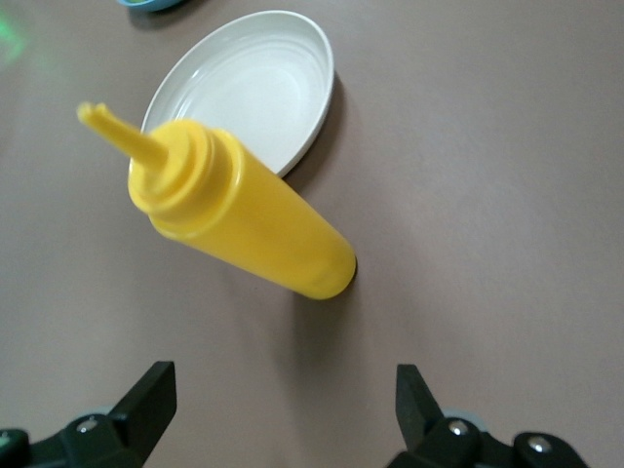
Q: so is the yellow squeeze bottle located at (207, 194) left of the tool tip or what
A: Yes
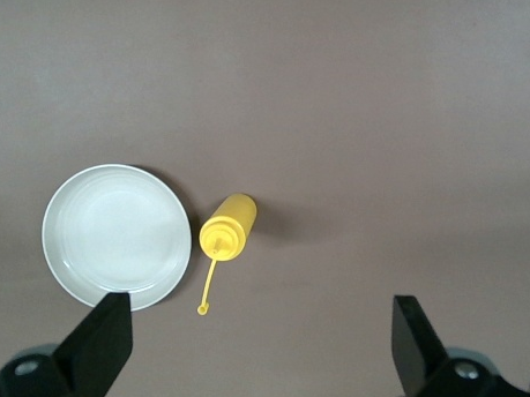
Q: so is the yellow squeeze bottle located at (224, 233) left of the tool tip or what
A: Yes
